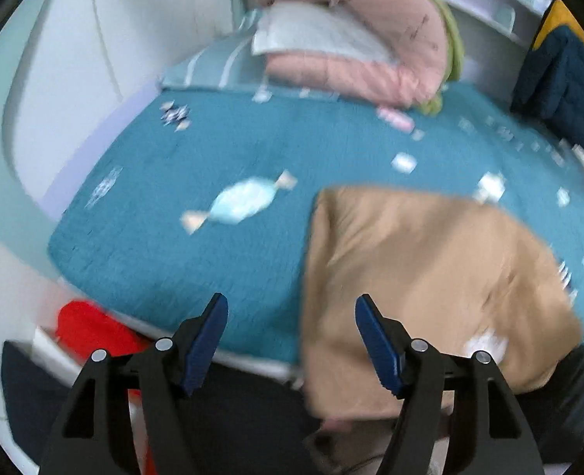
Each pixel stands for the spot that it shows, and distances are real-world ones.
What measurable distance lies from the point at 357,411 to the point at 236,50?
79.0 centimetres

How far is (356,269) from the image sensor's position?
0.808 ft

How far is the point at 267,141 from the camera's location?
411 millimetres

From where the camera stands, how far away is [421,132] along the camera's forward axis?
45.6 cm

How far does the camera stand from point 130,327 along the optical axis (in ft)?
0.77

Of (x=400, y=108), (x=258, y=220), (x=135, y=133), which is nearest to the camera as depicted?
(x=258, y=220)

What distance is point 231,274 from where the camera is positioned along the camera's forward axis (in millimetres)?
276

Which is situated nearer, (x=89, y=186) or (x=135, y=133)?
(x=89, y=186)

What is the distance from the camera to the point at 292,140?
0.41 m

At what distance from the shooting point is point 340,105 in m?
0.49

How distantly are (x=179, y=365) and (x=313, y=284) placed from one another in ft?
0.66

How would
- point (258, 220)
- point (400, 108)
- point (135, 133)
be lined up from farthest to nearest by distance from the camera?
point (400, 108)
point (135, 133)
point (258, 220)

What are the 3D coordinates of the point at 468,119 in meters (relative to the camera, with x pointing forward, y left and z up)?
(0.533, -0.564, 0.375)

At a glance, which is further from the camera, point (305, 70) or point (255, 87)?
point (255, 87)

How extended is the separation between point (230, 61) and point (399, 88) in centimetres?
43.6

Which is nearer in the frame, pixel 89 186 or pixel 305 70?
pixel 89 186

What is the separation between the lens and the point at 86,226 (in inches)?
11.54

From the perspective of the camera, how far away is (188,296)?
0.26 meters

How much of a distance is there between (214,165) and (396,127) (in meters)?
0.40

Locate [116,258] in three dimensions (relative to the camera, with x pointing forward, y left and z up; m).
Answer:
(0.274, 0.252, -0.031)

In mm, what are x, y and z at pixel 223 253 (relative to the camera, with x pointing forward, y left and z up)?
(290, 86, -20)

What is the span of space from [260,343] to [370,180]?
0.962 ft

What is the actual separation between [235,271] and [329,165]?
0.23 meters
